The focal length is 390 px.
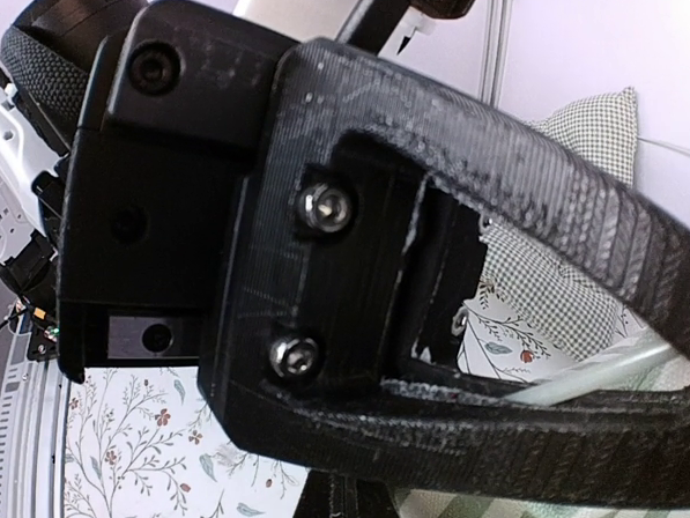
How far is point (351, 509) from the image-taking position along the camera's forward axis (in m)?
0.065

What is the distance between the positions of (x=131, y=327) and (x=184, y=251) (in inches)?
0.78

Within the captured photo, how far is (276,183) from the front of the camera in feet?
0.173

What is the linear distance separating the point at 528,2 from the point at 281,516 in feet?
2.448

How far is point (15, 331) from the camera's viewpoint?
1.449 ft

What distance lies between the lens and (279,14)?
0.075 metres

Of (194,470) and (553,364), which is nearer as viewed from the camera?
(194,470)

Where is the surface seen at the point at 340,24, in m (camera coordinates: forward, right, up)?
(0.079, -0.001, 0.053)

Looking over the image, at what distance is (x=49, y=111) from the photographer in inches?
3.75

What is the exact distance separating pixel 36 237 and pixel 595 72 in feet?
2.438

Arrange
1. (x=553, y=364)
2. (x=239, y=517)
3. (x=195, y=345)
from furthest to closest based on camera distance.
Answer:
(x=553, y=364) → (x=239, y=517) → (x=195, y=345)

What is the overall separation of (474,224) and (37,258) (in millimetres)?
514

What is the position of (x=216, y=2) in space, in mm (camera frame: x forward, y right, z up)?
(451, -178, 358)

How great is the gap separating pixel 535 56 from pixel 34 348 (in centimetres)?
86.1

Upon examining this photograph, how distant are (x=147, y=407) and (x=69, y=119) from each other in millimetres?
371

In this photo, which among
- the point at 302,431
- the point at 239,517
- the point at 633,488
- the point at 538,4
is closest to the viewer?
the point at 633,488

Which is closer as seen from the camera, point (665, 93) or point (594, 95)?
point (665, 93)

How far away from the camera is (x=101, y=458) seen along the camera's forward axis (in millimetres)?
331

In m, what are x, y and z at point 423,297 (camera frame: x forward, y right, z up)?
(0.066, 0.013, -0.007)

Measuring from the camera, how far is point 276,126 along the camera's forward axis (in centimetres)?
5.3

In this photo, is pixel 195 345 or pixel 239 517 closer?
pixel 195 345

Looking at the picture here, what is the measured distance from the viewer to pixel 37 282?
1.338 feet

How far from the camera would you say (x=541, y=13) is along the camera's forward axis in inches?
18.42
